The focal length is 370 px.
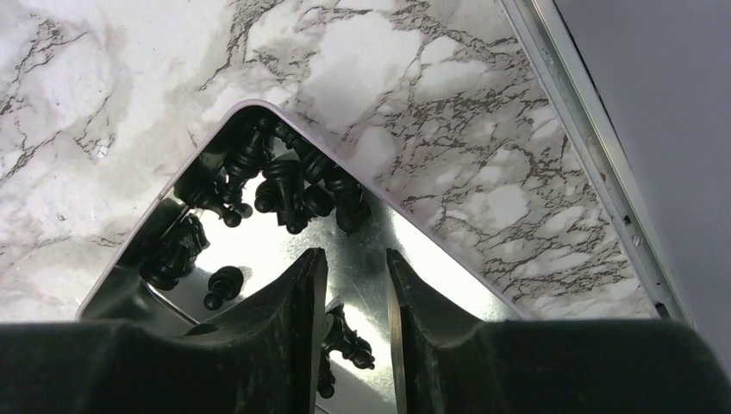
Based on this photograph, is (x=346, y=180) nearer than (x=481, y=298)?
Yes

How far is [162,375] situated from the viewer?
0.040m

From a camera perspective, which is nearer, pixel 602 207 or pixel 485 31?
pixel 485 31

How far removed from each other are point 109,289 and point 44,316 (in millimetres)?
79

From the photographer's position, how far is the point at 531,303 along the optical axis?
0.198 meters

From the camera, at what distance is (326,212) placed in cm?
16.8

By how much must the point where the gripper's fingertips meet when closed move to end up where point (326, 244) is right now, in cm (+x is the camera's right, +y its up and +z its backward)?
(-1.5, 0.1, -3.7)

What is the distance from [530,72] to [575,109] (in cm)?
7.8

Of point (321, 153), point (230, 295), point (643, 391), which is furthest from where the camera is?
point (230, 295)

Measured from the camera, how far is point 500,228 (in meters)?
0.189

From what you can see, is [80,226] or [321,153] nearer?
[321,153]

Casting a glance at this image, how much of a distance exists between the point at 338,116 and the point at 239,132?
0.045 metres

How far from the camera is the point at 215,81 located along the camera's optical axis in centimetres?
16.8

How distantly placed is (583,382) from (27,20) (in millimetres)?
230

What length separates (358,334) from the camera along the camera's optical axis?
7.78 inches

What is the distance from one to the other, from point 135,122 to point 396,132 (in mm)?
121

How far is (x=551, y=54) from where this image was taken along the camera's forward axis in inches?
8.70

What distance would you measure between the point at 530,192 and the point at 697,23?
0.295ft

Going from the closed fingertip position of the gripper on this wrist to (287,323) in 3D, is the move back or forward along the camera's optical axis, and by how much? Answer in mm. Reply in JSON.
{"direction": "back", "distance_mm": 67}

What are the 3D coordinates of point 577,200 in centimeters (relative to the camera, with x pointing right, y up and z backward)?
(10.6, 0.4, -18.7)

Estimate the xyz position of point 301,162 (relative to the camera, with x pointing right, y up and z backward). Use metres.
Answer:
(-0.029, 0.020, -0.162)

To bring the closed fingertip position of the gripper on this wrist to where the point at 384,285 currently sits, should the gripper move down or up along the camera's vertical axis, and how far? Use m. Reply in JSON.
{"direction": "down", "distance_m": 0.020}

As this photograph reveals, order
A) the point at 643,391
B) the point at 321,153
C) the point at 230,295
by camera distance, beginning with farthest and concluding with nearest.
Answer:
the point at 230,295 → the point at 321,153 → the point at 643,391

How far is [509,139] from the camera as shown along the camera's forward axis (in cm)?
17.9

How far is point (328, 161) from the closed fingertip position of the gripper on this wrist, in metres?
0.041

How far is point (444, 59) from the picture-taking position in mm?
170

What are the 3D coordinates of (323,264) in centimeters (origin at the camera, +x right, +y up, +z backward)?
(-1.7, -2.1, -14.3)
